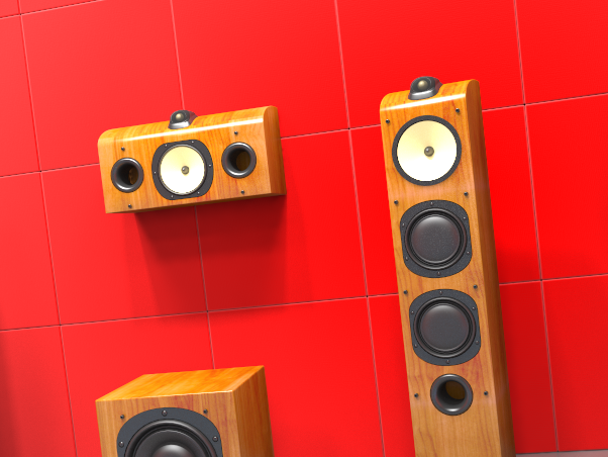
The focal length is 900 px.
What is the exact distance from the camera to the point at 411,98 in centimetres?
214

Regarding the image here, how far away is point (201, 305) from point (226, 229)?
0.83ft

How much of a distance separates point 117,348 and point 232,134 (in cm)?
82

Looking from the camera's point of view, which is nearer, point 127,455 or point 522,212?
point 127,455

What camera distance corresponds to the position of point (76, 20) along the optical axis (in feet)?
9.24

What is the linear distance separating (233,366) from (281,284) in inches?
11.8

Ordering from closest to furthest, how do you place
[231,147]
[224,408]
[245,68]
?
[224,408] → [231,147] → [245,68]

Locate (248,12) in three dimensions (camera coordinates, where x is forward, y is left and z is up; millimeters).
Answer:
(2723, 167, 645)

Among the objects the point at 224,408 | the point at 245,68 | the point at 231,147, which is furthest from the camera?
the point at 245,68

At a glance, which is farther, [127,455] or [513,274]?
[513,274]

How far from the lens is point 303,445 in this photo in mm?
2727

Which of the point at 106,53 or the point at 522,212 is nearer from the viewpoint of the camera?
the point at 522,212

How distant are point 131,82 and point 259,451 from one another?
3.99 feet

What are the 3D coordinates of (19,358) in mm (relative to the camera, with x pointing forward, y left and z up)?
(2881, 935, -426)

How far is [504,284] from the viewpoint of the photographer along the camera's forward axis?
103 inches

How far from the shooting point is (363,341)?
2.69 metres

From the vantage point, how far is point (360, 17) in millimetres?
2666

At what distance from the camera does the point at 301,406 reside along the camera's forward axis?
2725mm

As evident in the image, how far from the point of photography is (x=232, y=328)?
9.04ft

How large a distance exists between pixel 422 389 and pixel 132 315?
3.50 ft

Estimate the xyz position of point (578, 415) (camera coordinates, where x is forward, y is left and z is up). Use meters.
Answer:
(2.59, -0.78, -0.53)

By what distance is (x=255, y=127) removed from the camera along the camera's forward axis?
2.49 meters

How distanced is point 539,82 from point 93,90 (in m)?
1.34
